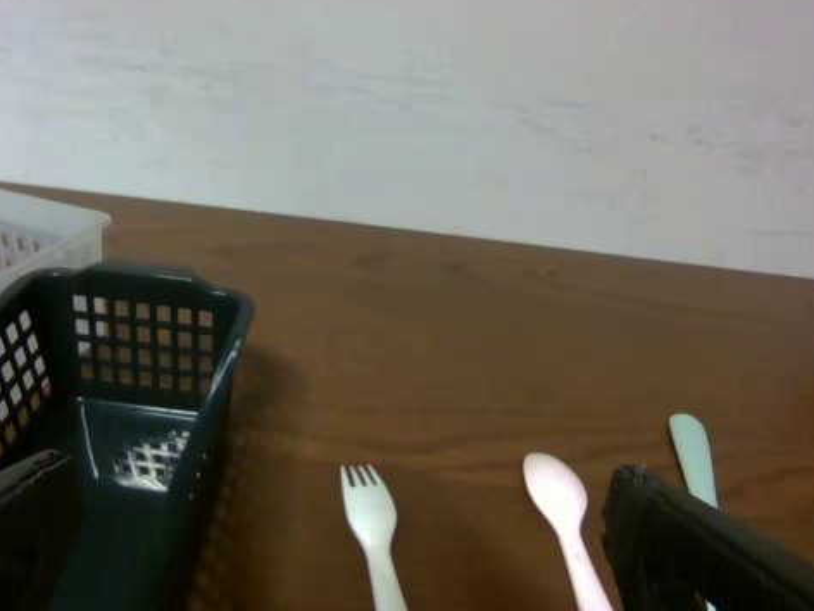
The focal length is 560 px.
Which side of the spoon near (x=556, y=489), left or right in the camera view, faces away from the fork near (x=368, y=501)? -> Right
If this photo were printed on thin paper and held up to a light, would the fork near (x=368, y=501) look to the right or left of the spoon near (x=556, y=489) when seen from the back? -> Right
